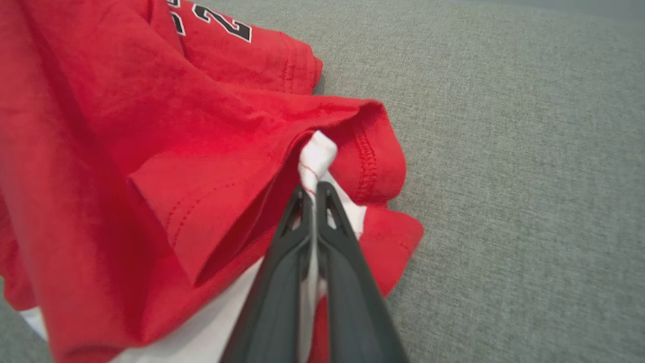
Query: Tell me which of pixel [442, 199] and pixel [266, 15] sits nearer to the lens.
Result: pixel [442, 199]
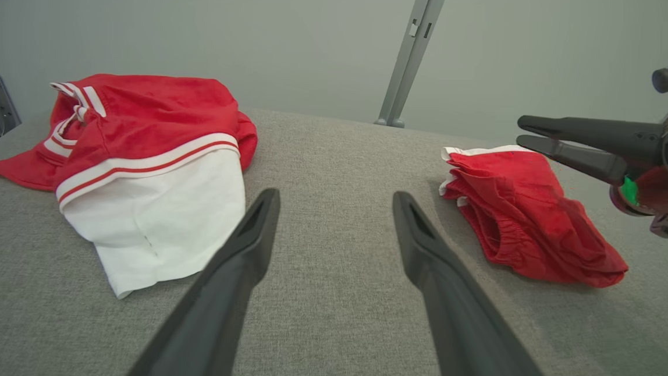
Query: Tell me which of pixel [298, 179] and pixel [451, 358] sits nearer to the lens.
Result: pixel [451, 358]
